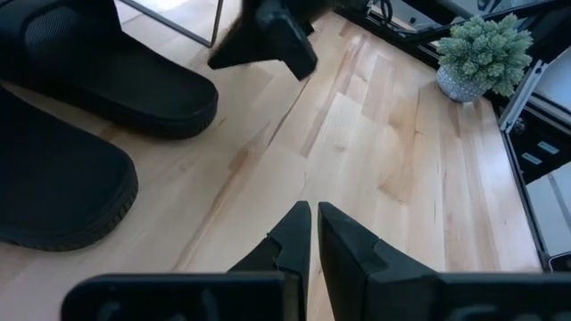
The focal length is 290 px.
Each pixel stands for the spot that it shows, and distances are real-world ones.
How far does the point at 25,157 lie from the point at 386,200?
0.321 m

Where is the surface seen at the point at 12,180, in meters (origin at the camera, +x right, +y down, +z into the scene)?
(-0.169, 0.010, 0.176)

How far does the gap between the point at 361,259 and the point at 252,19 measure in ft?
0.791

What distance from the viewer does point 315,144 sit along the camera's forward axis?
0.342m

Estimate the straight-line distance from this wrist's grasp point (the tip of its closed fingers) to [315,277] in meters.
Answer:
0.152

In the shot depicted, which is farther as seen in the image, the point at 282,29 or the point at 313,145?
the point at 313,145

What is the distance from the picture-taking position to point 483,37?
45.2 cm

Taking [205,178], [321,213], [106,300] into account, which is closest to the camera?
[106,300]

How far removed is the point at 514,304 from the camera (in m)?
0.035

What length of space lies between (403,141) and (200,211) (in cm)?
30.5

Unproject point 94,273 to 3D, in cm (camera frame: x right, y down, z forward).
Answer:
(-12.5, 7.0, 18.5)

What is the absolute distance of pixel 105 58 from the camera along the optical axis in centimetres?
26.5

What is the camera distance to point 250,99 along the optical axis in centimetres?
34.6

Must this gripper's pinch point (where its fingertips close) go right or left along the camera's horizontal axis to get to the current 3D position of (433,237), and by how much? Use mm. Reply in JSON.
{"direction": "right", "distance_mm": 152}

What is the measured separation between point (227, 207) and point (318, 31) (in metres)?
0.412

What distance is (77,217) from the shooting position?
17.7 cm

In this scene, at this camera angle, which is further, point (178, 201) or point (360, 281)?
point (178, 201)

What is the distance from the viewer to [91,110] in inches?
9.82

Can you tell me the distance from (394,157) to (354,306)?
346 millimetres

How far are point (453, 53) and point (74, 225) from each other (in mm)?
565

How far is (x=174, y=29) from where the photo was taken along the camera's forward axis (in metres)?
0.373

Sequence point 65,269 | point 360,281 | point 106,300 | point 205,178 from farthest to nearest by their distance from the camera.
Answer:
point 205,178 > point 65,269 > point 360,281 > point 106,300

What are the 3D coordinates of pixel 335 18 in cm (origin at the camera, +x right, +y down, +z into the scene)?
(9.9, -30.5, 59.7)

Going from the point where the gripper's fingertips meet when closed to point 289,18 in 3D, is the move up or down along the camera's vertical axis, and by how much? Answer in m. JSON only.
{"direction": "up", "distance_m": 0.115}

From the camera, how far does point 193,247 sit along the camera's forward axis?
21.9cm

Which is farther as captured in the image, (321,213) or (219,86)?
(219,86)

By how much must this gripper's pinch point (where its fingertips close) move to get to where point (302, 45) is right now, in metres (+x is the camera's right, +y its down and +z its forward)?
(0.000, -0.101, 0.090)
